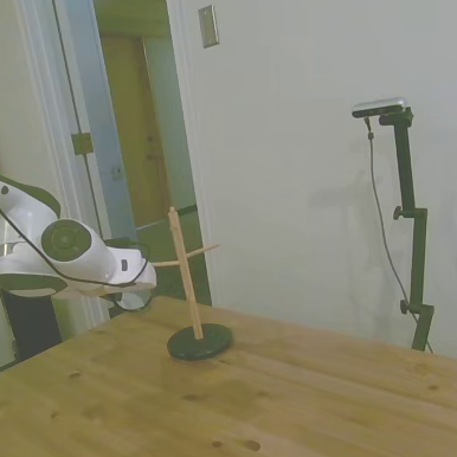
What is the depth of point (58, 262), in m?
0.68
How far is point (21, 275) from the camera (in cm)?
70.8
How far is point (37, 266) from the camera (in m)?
0.70
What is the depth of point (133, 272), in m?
0.83
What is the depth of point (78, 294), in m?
0.89
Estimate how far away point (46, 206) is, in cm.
76.6
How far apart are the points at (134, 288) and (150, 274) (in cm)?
5.3
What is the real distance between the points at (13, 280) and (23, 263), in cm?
3.1
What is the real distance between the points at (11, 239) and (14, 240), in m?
0.007
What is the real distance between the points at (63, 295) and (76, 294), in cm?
2.4
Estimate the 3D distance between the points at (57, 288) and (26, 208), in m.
0.14
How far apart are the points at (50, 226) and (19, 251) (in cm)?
6.4
